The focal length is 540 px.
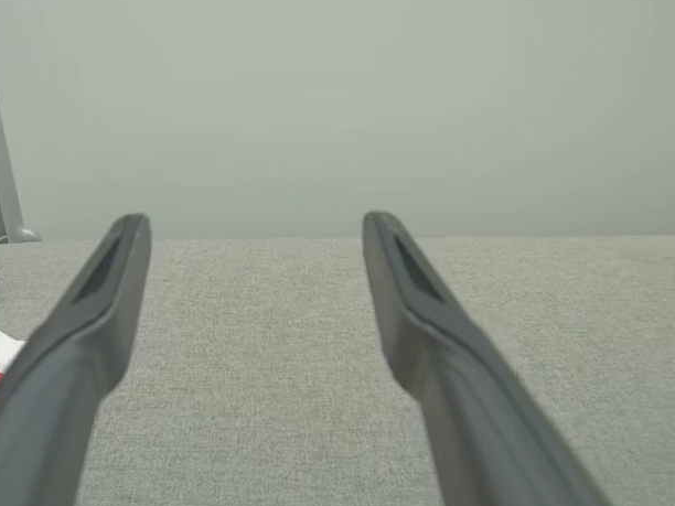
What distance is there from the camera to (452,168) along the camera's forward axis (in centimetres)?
73.8

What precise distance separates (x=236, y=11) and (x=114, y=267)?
1.952 feet

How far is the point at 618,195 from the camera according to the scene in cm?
78.5

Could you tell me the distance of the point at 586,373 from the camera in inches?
14.05

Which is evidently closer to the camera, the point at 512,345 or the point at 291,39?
the point at 512,345

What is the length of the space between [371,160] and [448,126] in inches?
4.09

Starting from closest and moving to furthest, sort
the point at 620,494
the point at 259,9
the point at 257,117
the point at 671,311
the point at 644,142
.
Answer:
the point at 620,494, the point at 671,311, the point at 259,9, the point at 257,117, the point at 644,142

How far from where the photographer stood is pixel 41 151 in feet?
2.17

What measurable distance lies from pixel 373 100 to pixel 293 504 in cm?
52.0

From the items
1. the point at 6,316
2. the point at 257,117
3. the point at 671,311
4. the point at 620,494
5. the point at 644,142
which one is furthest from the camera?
the point at 644,142

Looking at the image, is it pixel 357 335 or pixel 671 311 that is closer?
pixel 357 335

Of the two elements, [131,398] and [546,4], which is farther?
[546,4]

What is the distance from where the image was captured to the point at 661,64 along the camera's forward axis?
27.41 inches

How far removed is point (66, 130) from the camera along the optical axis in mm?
651

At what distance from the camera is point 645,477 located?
0.975 ft

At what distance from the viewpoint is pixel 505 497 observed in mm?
65

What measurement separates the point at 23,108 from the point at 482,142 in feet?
1.97

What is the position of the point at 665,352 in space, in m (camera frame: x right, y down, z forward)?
(0.202, 0.060, 0.383)

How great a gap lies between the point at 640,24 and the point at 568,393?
1.720 feet

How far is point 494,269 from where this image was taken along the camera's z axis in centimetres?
46.8

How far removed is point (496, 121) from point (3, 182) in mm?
666

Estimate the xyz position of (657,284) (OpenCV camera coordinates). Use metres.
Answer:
(0.240, 0.022, 0.461)

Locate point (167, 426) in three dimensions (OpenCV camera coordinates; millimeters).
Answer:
(-93, 95, 291)
